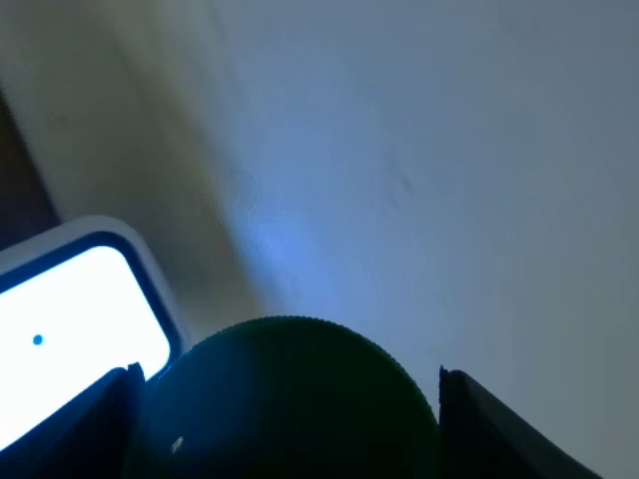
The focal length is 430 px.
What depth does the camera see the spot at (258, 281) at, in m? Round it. 0.22
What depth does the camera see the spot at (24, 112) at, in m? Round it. 0.24
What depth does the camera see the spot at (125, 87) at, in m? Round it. 0.21
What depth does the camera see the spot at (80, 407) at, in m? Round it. 0.07
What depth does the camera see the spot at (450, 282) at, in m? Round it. 0.19
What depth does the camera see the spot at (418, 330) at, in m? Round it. 0.20
